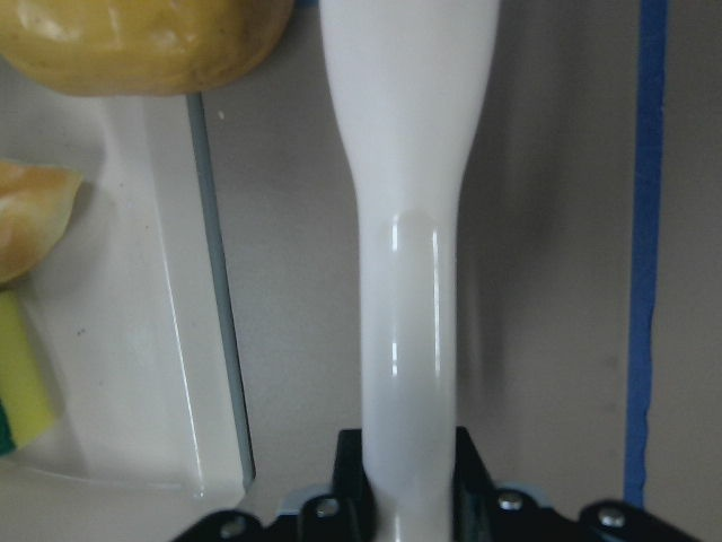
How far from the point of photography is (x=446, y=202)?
111mm

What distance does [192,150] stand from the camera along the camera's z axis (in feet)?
0.65

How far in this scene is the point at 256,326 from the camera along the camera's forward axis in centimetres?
21.0

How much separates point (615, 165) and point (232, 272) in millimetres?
150

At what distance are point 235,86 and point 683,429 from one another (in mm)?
222

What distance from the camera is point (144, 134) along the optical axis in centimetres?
19.5

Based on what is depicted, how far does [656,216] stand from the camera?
0.641ft

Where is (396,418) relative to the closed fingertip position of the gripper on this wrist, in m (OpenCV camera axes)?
(-0.005, -0.026, -0.046)

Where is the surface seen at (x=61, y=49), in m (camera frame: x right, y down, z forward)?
(-0.079, -0.058, 0.136)

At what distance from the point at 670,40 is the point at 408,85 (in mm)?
134

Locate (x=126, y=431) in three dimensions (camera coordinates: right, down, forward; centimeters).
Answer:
(-9.9, 6.7, 21.9)

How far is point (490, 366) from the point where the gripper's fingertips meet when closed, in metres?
0.07

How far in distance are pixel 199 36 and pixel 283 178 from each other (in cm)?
6.5

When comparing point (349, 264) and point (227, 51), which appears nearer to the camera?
point (227, 51)

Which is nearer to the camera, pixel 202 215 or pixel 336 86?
pixel 336 86

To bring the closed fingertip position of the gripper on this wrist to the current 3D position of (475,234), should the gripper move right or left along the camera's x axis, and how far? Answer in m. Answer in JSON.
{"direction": "right", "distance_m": 0.031}

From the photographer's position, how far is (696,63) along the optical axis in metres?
0.18

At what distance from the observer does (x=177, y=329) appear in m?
0.21

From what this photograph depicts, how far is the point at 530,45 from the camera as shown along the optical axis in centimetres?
18.5

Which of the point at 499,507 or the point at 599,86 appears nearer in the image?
the point at 499,507

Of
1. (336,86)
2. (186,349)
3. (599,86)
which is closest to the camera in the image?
(336,86)

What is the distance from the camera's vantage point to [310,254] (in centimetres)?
20.4

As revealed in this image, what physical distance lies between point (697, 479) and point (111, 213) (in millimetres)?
261

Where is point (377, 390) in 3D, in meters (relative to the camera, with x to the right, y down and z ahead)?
(0.003, 0.026, 0.116)

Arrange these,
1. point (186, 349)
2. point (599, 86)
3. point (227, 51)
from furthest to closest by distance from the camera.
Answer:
point (186, 349) > point (599, 86) > point (227, 51)

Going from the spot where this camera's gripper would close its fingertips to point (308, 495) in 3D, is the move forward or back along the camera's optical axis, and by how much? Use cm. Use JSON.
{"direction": "back", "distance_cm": 4.1}

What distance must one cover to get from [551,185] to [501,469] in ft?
0.39
